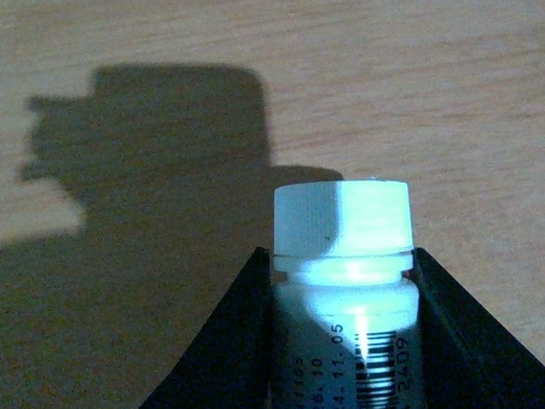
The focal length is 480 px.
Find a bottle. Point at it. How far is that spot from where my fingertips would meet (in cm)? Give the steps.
Where the fingertips would meet: at (336, 268), depth: about 10.0 cm
Bottle: at (348, 385), depth: about 7.6 cm
Forward = object depth - fingertip depth = 7.6 - 10.0 = -2.4 cm
Right of the fingertips: about 0.0 cm
Down from the fingertips: about 1.3 cm
Distance = sqrt(forward^2 + right^2 + down^2) = sqrt((-2.4)^2 + 0.0^2 + 1.3^2) = 2.7 cm
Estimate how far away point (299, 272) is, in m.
0.083
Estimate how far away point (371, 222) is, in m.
0.084
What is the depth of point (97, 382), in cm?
11.0
